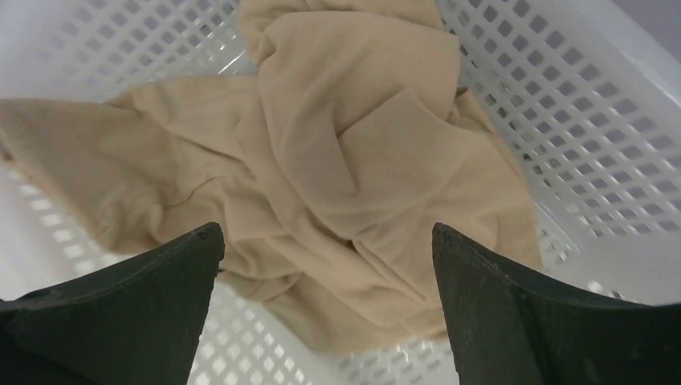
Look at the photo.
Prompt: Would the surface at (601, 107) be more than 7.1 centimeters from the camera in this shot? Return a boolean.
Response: true

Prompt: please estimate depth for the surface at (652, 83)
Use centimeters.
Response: about 13.1 centimeters

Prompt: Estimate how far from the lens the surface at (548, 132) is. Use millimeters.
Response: about 193 millimeters

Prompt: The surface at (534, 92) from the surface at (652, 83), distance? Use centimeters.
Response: about 5.8 centimeters

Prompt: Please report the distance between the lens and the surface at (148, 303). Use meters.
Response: about 0.093 meters

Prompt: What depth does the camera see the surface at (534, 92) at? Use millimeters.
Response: about 186 millimeters

